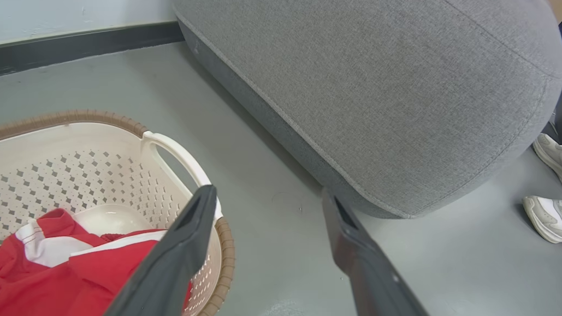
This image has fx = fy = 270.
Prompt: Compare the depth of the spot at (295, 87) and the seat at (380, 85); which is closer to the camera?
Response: That's the seat at (380, 85).

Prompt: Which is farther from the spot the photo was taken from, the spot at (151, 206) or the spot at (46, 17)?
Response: The spot at (46, 17) is farther.

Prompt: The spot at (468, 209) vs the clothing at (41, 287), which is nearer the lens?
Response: Pretty sure it's the clothing at (41, 287).

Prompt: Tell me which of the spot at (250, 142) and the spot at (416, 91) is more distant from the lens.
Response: The more distant is the spot at (250, 142).

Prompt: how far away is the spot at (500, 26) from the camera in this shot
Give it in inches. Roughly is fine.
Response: That's 10 inches.

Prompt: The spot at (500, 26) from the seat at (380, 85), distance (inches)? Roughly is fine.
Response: Roughly 4 inches in a straight line.

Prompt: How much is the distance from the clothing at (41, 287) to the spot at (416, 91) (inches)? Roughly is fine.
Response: I'd say 17 inches.

